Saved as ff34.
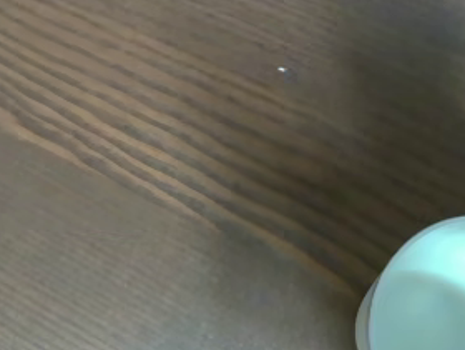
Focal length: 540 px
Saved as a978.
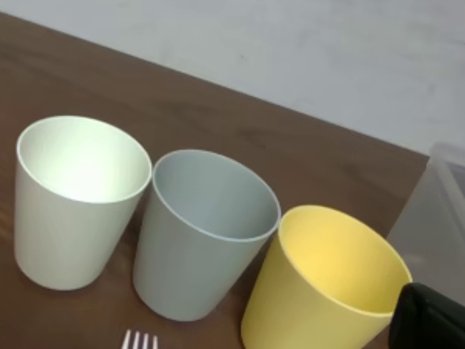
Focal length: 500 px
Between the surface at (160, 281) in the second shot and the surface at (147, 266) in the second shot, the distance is 11 millimetres.
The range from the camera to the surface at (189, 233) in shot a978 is 258 millimetres.
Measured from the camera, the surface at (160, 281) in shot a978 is 291 millimetres away.
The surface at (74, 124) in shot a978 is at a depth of 293 millimetres.
